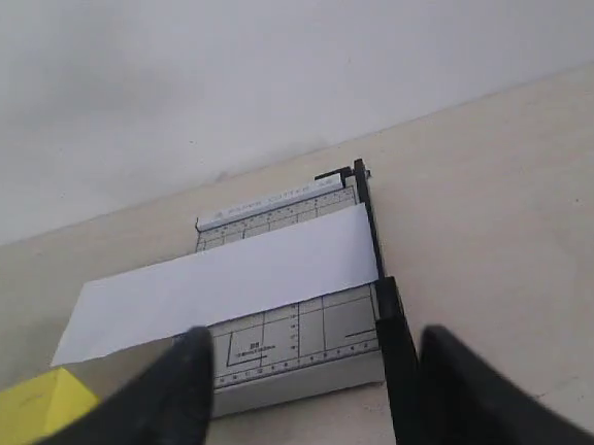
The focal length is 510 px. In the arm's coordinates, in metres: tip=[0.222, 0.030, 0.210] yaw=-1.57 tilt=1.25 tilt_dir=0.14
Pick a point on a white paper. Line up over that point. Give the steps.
White paper: at (301, 262)
Going straight down, the gripper lands: below the image
Offset right in the image: about -0.086 m
Offset up in the image: about 0.245 m
Image right, in the arm's axes = (cos(yaw), sin(yaw)) = (cos(-1.57), sin(-1.57)) = (0.001, -1.000)
Image up, in the arm's axes = (-sin(yaw), cos(yaw)) = (1.000, 0.001)
Move = offset right * image right + offset up * image up = -0.086 * (0.001, -1.000) + 0.245 * (1.000, 0.001) = (0.245, 0.086) m
Target = tip + move = (0.222, 0.030) + (0.245, 0.086) = (0.467, 0.116) m
Distance to move = sqrt(0.245^2 + 0.086^2) = 0.260 m
Lined up before the move (within 0.02 m)? 0.260 >= 0.02, so no
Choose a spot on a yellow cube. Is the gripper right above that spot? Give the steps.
Yellow cube: at (33, 409)
Going straight down, the gripper lands: below the image
Offset right in the image: about -0.281 m
Offset up in the image: about 0.127 m
Image right, in the arm's axes = (cos(yaw), sin(yaw)) = (cos(-1.57), sin(-1.57)) = (0.001, -1.000)
Image up, in the arm's axes = (-sin(yaw), cos(yaw)) = (1.000, 0.001)
Move = offset right * image right + offset up * image up = -0.281 * (0.001, -1.000) + 0.127 * (1.000, 0.001) = (0.127, 0.281) m
Target = tip + move = (0.222, 0.030) + (0.127, 0.281) = (0.349, 0.311) m
Distance to move = sqrt(0.127^2 + 0.281^2) = 0.308 m
Lined up (within 0.02 m)? 0.308 >= 0.02, so no
